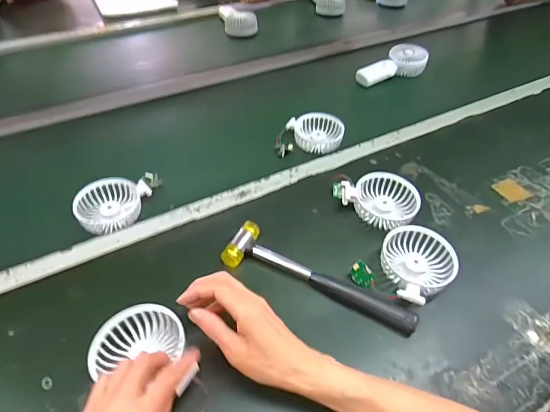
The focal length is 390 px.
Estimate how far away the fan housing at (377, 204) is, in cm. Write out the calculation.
Edge pixels: (332, 195), (421, 196)
Actual span ≈ 12.9 cm
Span in the image = √((421 − 332)² + (196 − 195)²) = 89 px
Depth = focal length × actual span / span in the image = 390 × 12.9 / 89 = 56.5 cm
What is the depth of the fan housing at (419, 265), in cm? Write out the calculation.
Edge pixels: (420, 225), (420, 305)
Actual span ≈ 10.1 cm
Span in the image = 305 − 225 = 80 px
Depth = focal length × actual span / span in the image = 390 × 10.1 / 80 = 49.2 cm
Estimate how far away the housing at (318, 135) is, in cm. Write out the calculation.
Edge pixels: (285, 128), (344, 128)
Actual span ≈ 11.1 cm
Span in the image = 344 − 285 = 59 px
Depth = focal length × actual span / span in the image = 390 × 11.1 / 59 = 73.4 cm
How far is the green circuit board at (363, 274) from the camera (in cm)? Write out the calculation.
Edge pixels: (361, 260), (361, 287)
Actual span ≈ 3.3 cm
Span in the image = 287 − 260 = 27 px
Depth = focal length × actual span / span in the image = 390 × 3.3 / 27 = 47.7 cm
